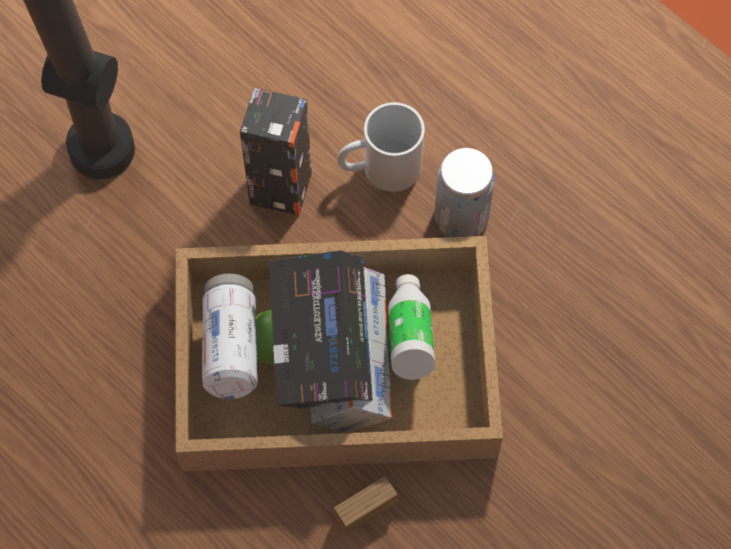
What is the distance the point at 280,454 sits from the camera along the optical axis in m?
2.002

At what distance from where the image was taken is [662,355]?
2.107 meters

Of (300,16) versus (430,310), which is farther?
(300,16)

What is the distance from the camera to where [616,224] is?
85.81 inches

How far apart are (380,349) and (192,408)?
240 millimetres

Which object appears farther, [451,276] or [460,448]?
[451,276]

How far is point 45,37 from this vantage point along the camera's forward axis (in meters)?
1.908

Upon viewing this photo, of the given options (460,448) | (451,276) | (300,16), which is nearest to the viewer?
(460,448)

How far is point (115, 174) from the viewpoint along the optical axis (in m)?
2.200

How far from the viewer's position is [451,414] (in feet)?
6.798

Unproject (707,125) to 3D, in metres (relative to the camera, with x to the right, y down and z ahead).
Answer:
(0.449, -0.195, 2.238)

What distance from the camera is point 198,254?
6.822ft

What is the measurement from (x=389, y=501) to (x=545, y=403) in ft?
0.763

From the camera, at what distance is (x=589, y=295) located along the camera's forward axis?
214.0 cm

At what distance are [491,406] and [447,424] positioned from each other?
0.284 ft

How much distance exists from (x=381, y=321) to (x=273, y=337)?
143 mm

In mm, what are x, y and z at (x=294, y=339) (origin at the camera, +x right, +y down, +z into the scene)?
(-82, 76, 1983)
